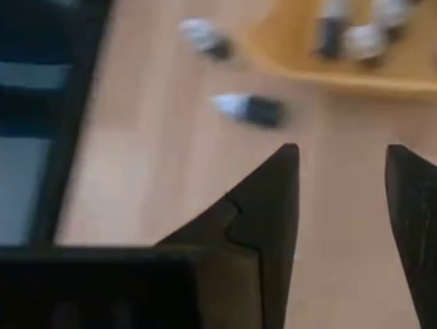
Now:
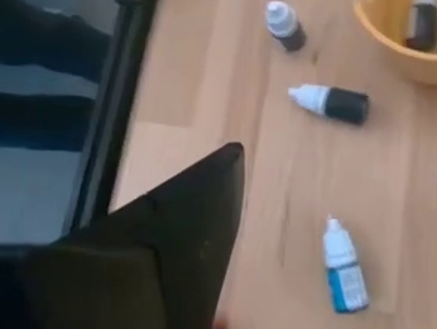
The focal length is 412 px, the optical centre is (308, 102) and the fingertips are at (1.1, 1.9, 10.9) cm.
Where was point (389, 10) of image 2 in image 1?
[302, 25]
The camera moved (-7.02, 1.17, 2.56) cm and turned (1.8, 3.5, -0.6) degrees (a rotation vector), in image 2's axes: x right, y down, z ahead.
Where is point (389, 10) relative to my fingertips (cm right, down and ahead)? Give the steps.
In image 1: (302, 25)
Lens distortion: small
Corrected for the turn = (302, 25) rotated by (-1.8, -3.5, 0.6) degrees = (278, 38)
Disparity in x = 278 - 389 = -111 px
Pixels from centre = 278 - 308 = -30 px
Depth = (focal length * move right - pixels from centre * move ahead) / disparity = (412 * (-7.02) - (-30) * 2.56) / (-111) = (-2892.24 - (-76.8)) / (-111) = -2815.44 / (-111) = 25.4 cm
Right of the camera = (x - centre x) * depth / focal length = (389 - 308) * 25.4 / 412 = 5.0 cm
Down from the camera = (y - centre y) * depth / focal length = (10 - 102) * 25.4 / 412 = -5.7 cm
Offset = (right, down, depth) - fingertips = (5.0, -5.7, 25.4) - (1.1, 1.9, 10.9) = (3.9, -7.6, 14.5) cm
Is that point where the fingertips would close? no
